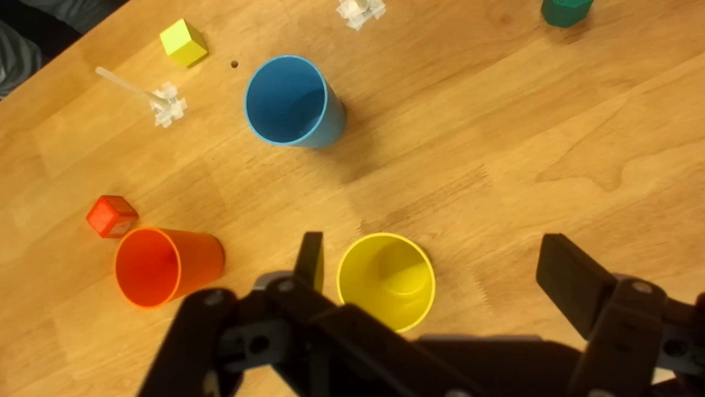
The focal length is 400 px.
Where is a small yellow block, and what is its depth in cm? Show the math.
Pixel: (184, 41)
Edge pixels: (168, 55), (199, 33)
Size in pixels = √((199 − 168)² + (55 − 33)²) = 38 px
Actual size ≈ 4.3 cm
Distance from the camera = focal length × actual size / size in pixels = 400 × 4.3 / 38 = 45.3 cm
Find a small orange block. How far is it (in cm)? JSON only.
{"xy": [108, 215], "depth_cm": 46.2}
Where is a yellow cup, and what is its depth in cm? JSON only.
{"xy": [388, 280], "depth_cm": 39.6}
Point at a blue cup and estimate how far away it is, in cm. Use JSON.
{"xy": [289, 102], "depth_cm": 40.5}
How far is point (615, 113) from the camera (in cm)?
34.3
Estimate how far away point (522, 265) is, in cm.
36.2
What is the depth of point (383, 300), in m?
0.377
